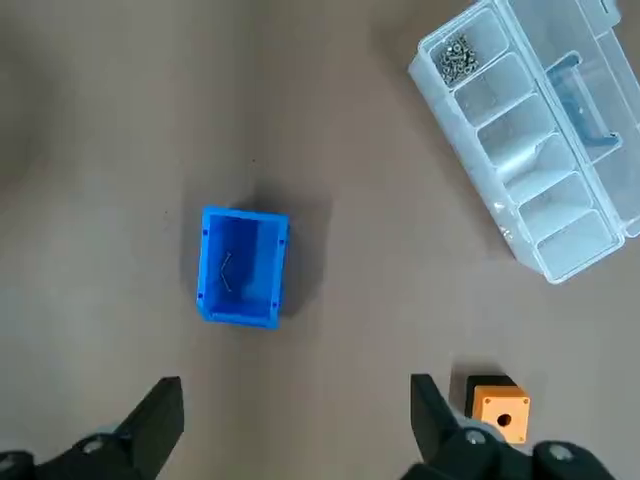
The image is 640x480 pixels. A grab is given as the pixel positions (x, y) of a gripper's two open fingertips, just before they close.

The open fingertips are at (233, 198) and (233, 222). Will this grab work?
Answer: Yes

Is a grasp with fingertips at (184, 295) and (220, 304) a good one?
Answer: No

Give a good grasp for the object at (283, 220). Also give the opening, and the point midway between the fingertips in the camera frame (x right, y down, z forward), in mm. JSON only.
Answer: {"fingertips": [[260, 278], [300, 255]], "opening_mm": 66, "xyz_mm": [-58, 37, 555]}

